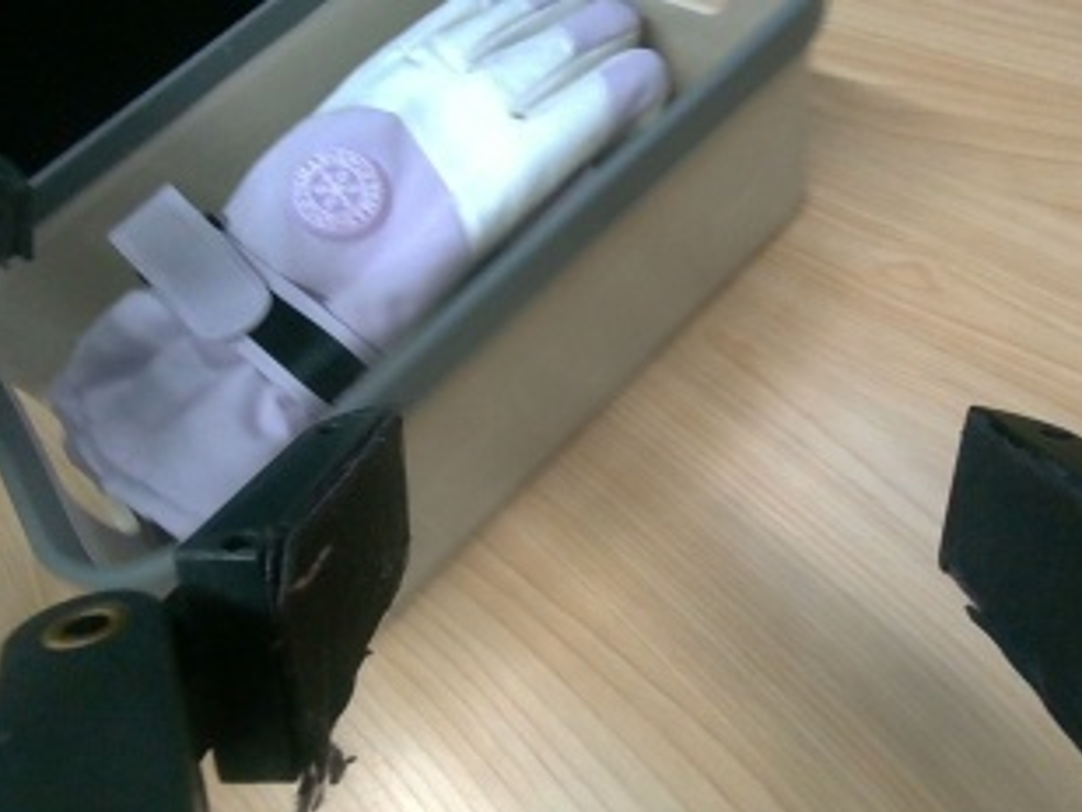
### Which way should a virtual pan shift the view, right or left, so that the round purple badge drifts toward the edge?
right

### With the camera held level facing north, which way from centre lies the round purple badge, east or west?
west

